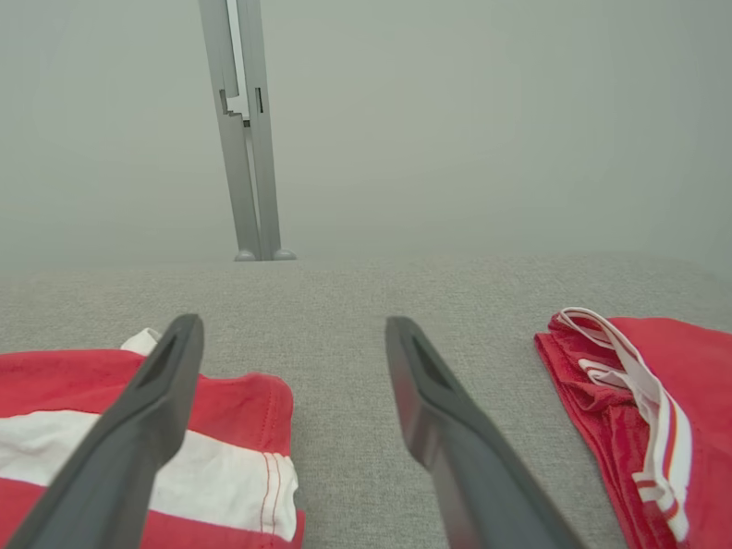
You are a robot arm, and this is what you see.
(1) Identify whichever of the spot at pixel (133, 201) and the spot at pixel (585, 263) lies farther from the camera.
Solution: spot at pixel (133, 201)
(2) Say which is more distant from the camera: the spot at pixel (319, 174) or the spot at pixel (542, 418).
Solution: spot at pixel (319, 174)
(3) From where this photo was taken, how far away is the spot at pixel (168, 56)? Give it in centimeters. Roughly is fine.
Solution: 62
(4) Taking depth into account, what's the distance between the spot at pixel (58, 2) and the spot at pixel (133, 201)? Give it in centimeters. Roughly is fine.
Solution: 30
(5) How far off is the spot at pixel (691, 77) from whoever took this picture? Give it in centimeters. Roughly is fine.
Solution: 70
